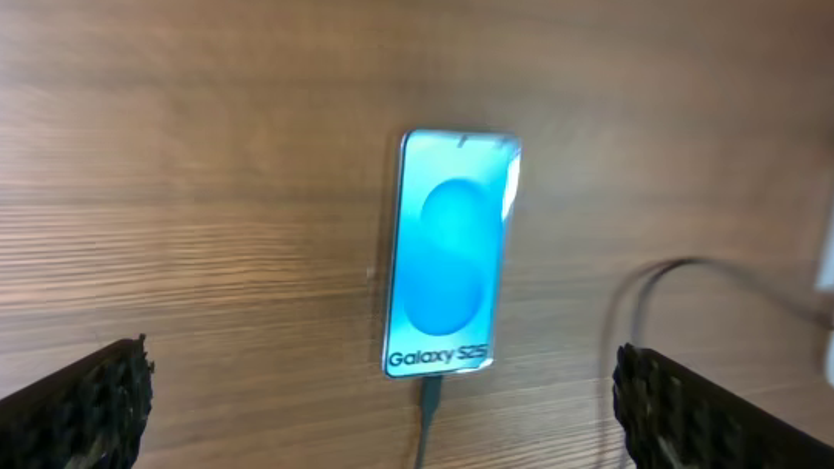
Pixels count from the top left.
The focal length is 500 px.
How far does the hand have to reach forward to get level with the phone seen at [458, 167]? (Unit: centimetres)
18.9

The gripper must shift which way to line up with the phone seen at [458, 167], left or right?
right

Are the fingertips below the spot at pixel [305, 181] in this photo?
yes

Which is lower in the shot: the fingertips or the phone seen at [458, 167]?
the fingertips

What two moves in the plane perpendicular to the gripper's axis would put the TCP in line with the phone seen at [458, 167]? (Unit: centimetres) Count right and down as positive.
(3.8, 3.9)

